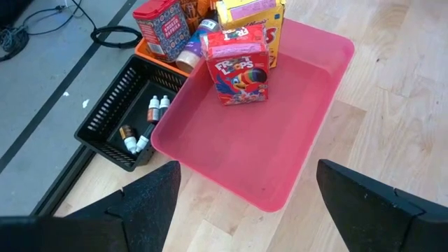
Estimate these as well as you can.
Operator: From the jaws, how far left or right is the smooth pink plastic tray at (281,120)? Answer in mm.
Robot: 74 mm right.
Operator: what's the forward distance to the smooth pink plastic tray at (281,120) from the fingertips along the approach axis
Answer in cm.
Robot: About 23.6 cm.
